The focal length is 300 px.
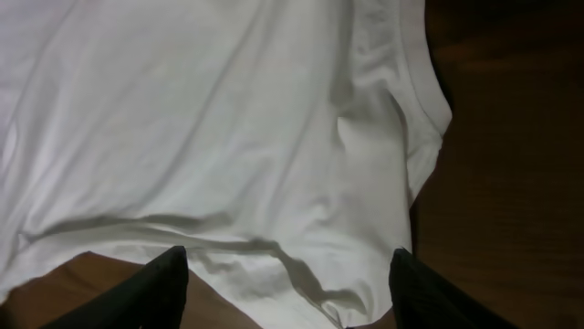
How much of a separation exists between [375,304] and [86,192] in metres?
0.308

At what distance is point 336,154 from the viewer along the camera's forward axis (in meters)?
0.235

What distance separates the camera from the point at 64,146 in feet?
0.985

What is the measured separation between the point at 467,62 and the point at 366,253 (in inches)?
6.40

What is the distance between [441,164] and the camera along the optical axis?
0.218 m

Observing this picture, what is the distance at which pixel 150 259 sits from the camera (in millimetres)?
310

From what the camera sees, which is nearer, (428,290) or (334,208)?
(428,290)

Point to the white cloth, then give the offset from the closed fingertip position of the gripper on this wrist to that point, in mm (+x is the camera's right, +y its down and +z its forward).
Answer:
(201, 128), offset (-77, -65, 163)

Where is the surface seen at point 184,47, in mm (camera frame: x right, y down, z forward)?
(-86, -95, 242)

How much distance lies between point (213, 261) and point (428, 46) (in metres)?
0.256

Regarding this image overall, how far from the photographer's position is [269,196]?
0.258 metres

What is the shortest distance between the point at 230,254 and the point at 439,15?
25.0 centimetres

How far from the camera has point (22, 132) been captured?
1.017ft

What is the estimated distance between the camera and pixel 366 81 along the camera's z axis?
0.215m

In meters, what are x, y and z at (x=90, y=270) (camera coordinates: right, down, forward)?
(-0.231, 0.125, 0.341)

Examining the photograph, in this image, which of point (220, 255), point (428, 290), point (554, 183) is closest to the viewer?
point (428, 290)

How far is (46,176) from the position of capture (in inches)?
12.41

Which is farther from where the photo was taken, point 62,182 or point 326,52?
point 62,182
